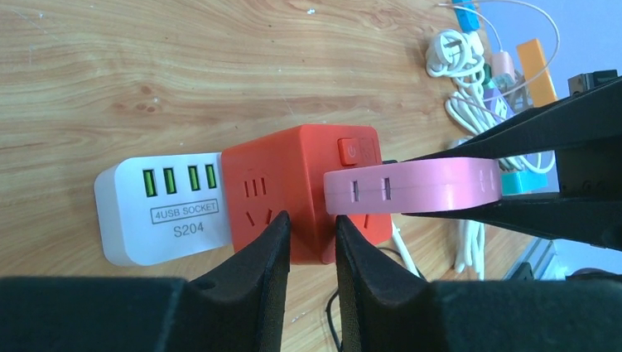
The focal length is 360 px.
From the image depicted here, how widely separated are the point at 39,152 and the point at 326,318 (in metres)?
0.204

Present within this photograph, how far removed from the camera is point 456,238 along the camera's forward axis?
42.8cm

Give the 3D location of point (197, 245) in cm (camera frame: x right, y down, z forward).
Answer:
(-5.4, 3.3, 17.1)

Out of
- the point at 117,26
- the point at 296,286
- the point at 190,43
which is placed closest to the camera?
the point at 117,26

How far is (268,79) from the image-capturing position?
0.268m

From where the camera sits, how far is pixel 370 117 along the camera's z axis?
35.2 cm

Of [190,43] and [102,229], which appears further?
[190,43]

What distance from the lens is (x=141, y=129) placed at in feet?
0.642

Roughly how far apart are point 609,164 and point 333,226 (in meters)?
0.107

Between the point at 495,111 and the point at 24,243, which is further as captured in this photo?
the point at 495,111

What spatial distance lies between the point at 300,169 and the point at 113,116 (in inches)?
4.39

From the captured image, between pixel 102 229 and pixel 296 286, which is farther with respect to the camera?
pixel 296 286

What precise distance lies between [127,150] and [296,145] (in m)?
0.101

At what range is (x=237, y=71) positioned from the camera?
9.81 inches

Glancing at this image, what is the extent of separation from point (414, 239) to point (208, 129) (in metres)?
0.240

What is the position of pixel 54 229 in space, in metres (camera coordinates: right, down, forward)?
(-0.116, 0.024, 0.160)

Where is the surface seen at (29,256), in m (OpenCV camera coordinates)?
(-0.120, 0.034, 0.152)

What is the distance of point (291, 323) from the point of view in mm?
239

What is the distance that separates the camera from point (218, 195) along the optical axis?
0.593 feet

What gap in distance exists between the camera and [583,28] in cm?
63.3

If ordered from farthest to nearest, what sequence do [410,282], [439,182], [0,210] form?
1. [0,210]
2. [439,182]
3. [410,282]

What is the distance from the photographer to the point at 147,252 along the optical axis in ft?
0.512

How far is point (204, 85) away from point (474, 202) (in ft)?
0.582
